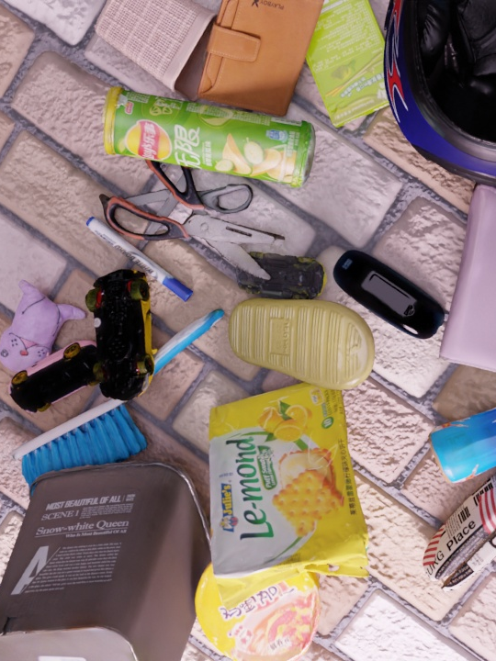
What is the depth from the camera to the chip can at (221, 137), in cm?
89.7
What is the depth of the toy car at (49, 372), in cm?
98.7
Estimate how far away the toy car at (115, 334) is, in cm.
95.5
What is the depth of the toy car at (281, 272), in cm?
94.2
